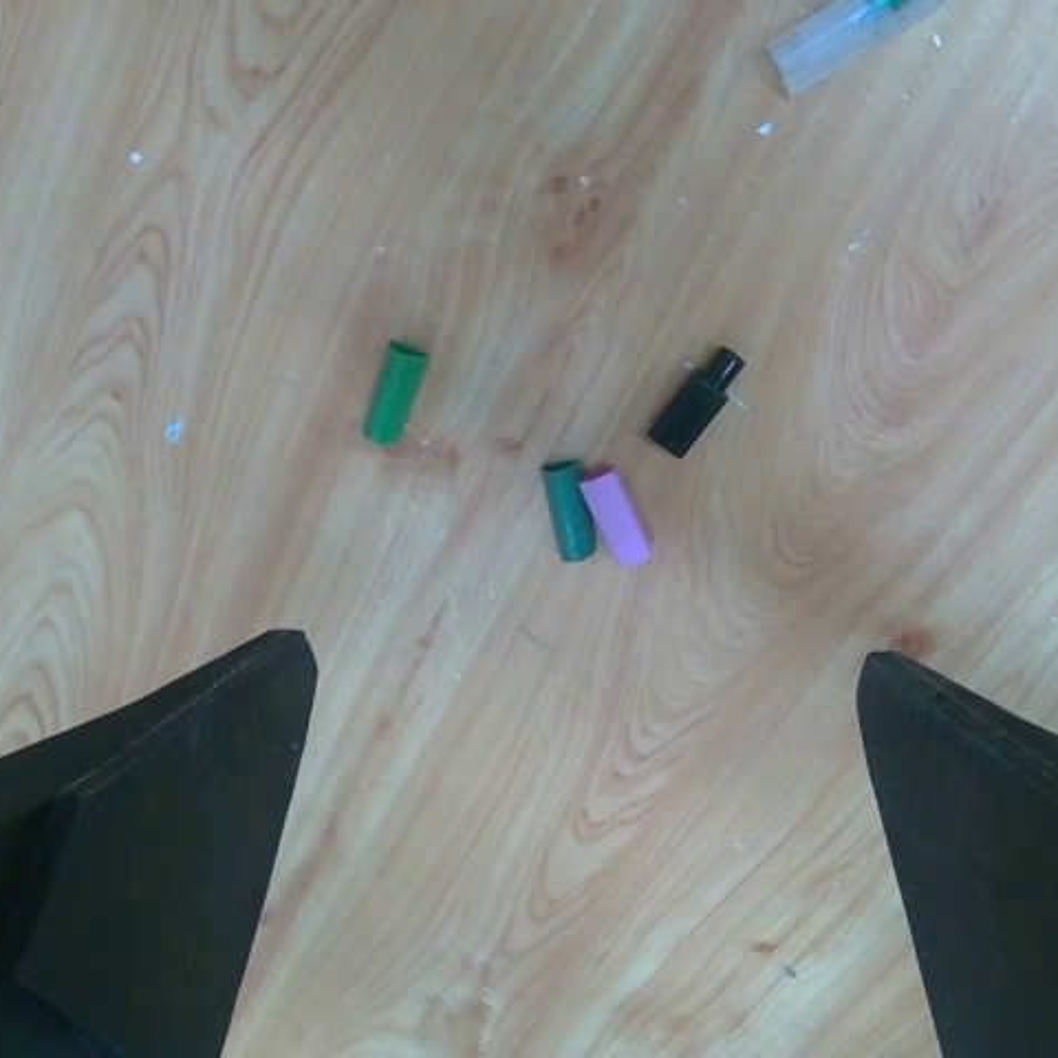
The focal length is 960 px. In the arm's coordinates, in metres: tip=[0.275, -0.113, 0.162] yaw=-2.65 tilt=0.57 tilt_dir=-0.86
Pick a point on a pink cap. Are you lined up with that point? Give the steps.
Pink cap: pixel (616, 516)
Where the gripper would land: (658, 448)
Gap right in the image ≈ -0.011 m
Gap up in the image ≈ -0.019 m
Image right, in the arm's axes = (cos(yaw), sin(yaw)) = (cos(-2.65), sin(-2.65)) = (-0.882, -0.472)
Image up, in the arm's axes = (-sin(yaw), cos(yaw)) = (0.472, -0.882)
Move = gap right × image right + gap up × image up = -0.011 × (-0.882, -0.472) + (-0.019) × (0.472, -0.882) = (0.001, 0.022) m
Goal = tip + move = (0.275, -0.113) + (0.001, 0.022) = (0.276, -0.091) m
Length of the move = √(0.001² + 0.022²) = 0.022 m
Lined up (within 0.02 m)? 0.022 ≥ 0.02, so no
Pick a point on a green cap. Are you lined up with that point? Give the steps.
Green cap: pixel (400, 375)
Where the gripper would land: (658, 448)
Gap right in the image ≈ -0.077 m
Gap up in the image ≈ 0.022 m
Image right, in the arm's axes = (cos(yaw), sin(yaw)) = (cos(-2.65), sin(-2.65)) = (-0.882, -0.472)
Image up, in the arm's axes = (-sin(yaw), cos(yaw)) = (0.472, -0.882)
Move = gap right × image right + gap up × image up = -0.077 × (-0.882, -0.472) + 0.022 × (0.472, -0.882) = (0.078, 0.017) m
Goal = tip + move = (0.275, -0.113) + (0.078, 0.017) = (0.353, -0.096) m
Length of the move = √(0.078² + 0.017²) = 0.080 m
Lined up (within 0.02 m)? 0.080 ≥ 0.02, so no
